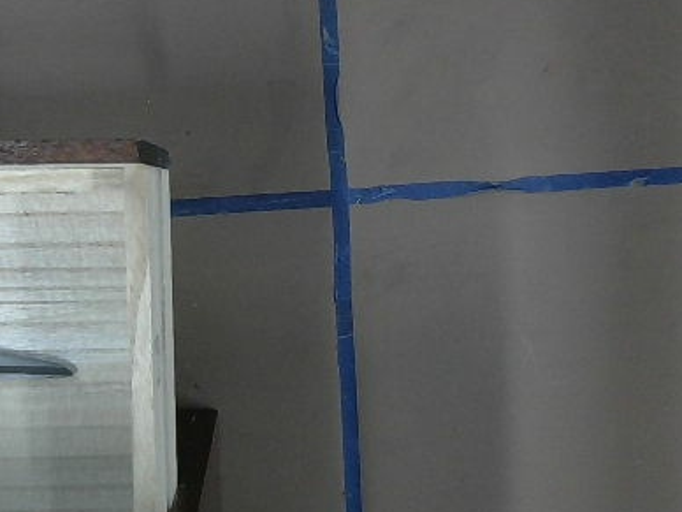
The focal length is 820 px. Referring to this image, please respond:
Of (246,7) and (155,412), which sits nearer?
(155,412)

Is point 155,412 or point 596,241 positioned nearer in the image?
point 155,412

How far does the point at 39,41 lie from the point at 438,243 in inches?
10.15

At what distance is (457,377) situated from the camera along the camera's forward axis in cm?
50.4

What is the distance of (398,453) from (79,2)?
325 mm

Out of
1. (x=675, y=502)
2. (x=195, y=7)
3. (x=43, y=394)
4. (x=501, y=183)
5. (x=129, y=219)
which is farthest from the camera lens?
(x=675, y=502)

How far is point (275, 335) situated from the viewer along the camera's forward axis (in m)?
0.491

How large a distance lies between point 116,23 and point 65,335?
193 mm

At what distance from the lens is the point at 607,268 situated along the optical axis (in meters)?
0.502

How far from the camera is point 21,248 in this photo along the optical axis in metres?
0.353

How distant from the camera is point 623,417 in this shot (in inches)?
20.37

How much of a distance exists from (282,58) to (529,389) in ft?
0.818

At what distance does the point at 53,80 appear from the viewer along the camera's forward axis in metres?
0.458

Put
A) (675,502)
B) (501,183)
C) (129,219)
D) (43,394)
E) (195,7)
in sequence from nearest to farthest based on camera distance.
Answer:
1. (129,219)
2. (43,394)
3. (195,7)
4. (501,183)
5. (675,502)

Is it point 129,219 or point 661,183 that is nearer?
point 129,219

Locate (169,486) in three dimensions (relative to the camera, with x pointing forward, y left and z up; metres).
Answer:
(0.356, 0.075, -0.101)

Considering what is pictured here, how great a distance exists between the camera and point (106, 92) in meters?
0.462

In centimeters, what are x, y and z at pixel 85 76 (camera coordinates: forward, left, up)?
(45.9, 14.6, 10.2)

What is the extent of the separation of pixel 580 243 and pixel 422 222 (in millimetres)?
97

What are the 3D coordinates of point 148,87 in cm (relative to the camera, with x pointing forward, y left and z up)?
(46.3, 11.0, 9.7)

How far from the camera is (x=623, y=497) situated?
52.5cm

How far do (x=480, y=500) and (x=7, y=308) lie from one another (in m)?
0.313

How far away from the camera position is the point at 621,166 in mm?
493
